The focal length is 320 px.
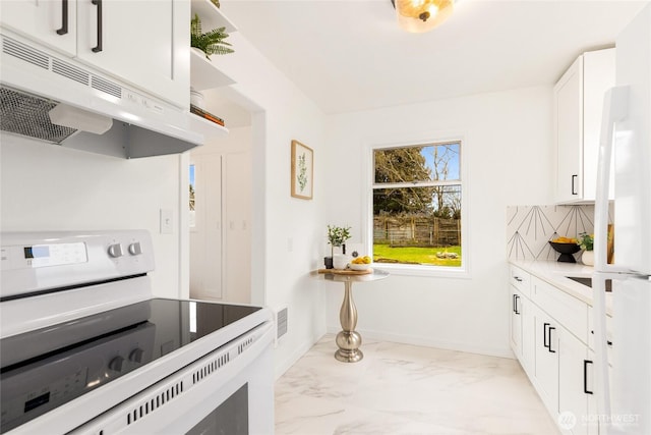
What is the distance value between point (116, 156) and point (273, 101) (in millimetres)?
1503

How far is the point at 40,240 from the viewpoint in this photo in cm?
88

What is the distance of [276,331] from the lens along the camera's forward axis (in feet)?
7.95

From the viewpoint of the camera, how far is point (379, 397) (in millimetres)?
2213

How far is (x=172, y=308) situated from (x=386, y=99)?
2781 mm

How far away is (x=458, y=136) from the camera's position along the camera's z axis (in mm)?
3125

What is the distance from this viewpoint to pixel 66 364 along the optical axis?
63cm

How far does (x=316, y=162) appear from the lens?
11.1 ft

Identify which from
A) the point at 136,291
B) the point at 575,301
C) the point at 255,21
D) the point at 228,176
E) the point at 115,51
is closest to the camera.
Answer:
the point at 115,51

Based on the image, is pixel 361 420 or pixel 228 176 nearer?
pixel 361 420

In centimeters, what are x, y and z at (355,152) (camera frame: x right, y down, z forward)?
(33, -71, 350)

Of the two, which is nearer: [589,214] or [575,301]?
[575,301]

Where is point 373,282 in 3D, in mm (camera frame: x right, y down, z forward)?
(516, 695, 3414)

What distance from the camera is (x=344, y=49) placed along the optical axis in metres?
2.27

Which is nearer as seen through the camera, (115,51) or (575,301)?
(115,51)

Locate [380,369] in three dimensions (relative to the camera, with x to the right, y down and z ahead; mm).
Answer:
(457, 1249, 2635)

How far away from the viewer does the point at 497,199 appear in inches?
117

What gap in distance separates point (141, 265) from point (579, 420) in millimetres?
2059

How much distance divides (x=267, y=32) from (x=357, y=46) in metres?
0.62

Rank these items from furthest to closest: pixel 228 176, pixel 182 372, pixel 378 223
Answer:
pixel 228 176 → pixel 378 223 → pixel 182 372

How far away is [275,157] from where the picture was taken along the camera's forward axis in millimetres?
2529

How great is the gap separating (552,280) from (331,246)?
6.65 feet

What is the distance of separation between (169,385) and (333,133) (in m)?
3.24
